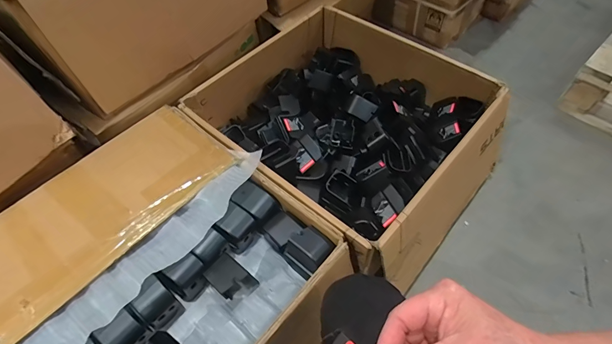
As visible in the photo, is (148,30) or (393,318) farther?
(148,30)

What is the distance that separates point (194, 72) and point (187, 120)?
18.4 centimetres

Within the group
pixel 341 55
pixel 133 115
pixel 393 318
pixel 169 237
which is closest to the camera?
pixel 393 318

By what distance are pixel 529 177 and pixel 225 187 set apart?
893 millimetres

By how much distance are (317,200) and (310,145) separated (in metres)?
0.123

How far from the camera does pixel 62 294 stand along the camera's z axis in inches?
22.17

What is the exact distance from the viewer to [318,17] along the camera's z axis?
1077 mm

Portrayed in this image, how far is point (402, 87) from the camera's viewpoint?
0.999 meters

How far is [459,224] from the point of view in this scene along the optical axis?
36.86 inches

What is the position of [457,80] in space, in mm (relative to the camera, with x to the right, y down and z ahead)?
(391, -235, 902)

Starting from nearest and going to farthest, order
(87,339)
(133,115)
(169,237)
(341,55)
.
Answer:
(87,339) < (169,237) < (133,115) < (341,55)

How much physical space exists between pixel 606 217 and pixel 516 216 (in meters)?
0.254

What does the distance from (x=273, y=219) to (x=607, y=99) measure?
1.196m

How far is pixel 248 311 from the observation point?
59.9cm

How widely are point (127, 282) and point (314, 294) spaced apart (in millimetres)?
304

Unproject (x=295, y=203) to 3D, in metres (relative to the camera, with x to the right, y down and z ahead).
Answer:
(-0.019, 0.059, 0.649)

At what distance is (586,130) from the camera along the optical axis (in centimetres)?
112.5

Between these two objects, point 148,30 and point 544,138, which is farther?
point 544,138

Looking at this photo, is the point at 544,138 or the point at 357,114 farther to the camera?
the point at 544,138

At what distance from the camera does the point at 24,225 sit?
63.3 cm

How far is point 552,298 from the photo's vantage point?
825 mm

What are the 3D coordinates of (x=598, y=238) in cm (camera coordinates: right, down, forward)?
(77.0, 17.6, 92.1)

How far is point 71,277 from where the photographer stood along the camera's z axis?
1.902ft
